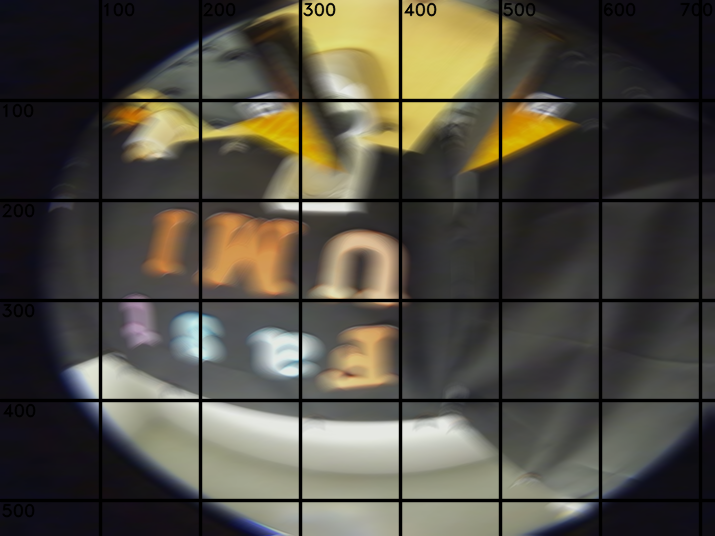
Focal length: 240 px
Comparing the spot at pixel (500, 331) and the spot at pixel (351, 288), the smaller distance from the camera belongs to the spot at pixel (500, 331).
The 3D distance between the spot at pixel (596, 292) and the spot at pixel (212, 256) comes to 121 cm.
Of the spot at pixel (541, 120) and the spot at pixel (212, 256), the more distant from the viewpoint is the spot at pixel (212, 256).
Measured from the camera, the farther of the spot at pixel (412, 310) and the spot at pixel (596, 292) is the spot at pixel (412, 310).
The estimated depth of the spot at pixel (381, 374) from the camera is 92 cm.
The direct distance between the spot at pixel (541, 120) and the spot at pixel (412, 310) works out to 94 cm.
